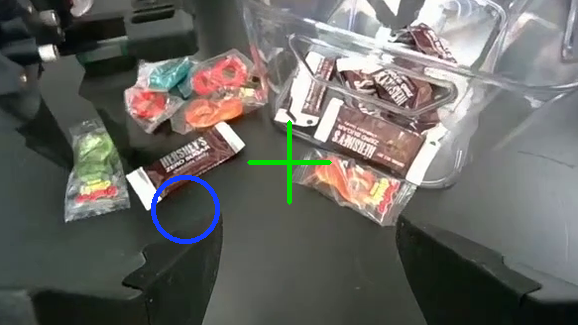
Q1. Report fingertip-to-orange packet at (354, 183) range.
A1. Around 10.5 cm to the orange packet at (354, 183).

